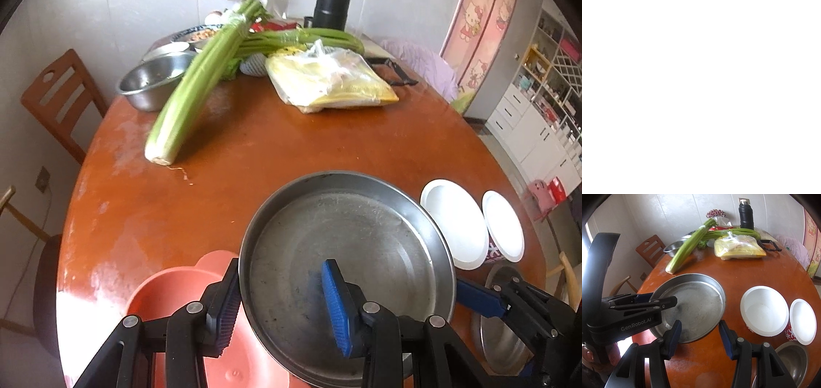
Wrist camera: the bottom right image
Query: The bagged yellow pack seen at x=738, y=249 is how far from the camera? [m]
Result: The depth of the bagged yellow pack seen at x=738, y=249 is 0.287 meters.
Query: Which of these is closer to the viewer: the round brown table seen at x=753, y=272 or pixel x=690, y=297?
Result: Measured from the camera, the closer of the round brown table seen at x=753, y=272 and pixel x=690, y=297 is pixel x=690, y=297.
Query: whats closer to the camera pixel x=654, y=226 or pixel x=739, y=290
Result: Of pixel x=654, y=226 and pixel x=739, y=290, the lower depth value goes to pixel x=739, y=290.
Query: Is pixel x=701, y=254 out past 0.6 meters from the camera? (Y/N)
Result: N
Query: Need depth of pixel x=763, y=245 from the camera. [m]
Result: The depth of pixel x=763, y=245 is 0.344 meters.
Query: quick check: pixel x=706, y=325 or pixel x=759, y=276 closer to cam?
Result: Weighing pixel x=706, y=325 against pixel x=759, y=276 for camera distance, the nearer is pixel x=706, y=325.
